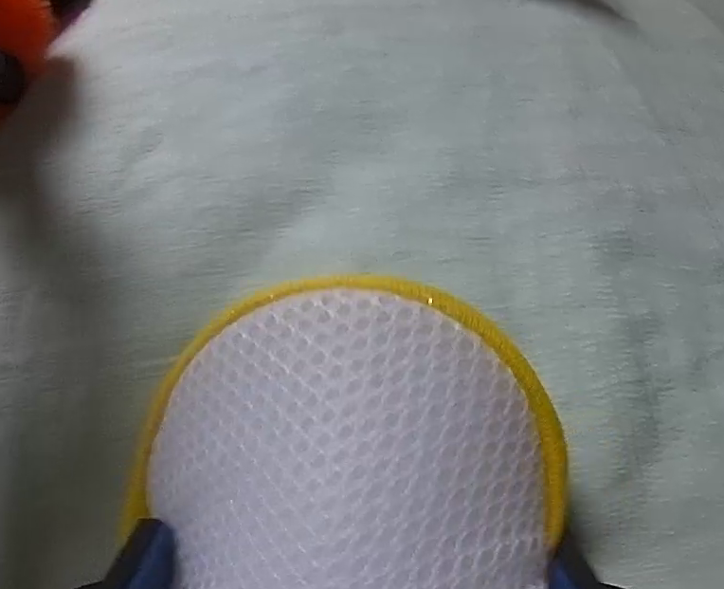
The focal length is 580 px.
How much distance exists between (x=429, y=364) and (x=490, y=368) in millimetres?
12

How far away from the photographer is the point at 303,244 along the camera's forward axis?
0.456ft

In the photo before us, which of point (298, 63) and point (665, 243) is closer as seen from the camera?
point (665, 243)

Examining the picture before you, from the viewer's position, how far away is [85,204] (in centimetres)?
14.9

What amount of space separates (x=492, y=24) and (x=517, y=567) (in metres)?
0.158

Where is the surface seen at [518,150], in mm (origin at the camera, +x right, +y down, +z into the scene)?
(42, -39, 149)

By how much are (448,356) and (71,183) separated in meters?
0.120

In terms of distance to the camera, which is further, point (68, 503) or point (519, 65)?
point (519, 65)

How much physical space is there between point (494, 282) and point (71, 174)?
0.399 ft

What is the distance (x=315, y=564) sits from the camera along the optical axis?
0.085 meters

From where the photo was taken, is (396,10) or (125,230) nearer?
(125,230)

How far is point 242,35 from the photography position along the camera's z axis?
0.572ft

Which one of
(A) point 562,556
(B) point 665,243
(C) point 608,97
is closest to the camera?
(A) point 562,556

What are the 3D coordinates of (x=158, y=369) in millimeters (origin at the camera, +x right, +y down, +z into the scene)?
(-47, 16, 127)

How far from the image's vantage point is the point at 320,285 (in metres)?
0.110

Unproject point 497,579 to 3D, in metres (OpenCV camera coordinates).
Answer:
(0.023, 0.047, 0.087)

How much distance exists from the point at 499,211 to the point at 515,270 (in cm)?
1.6

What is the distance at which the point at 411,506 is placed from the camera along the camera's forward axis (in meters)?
0.089

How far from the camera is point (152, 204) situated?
0.147m

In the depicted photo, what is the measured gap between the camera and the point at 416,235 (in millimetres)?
139

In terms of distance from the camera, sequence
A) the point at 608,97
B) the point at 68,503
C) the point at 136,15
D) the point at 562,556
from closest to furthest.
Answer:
the point at 562,556 → the point at 68,503 → the point at 608,97 → the point at 136,15

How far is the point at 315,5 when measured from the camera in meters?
0.179

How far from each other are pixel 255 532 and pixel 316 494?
1.3cm
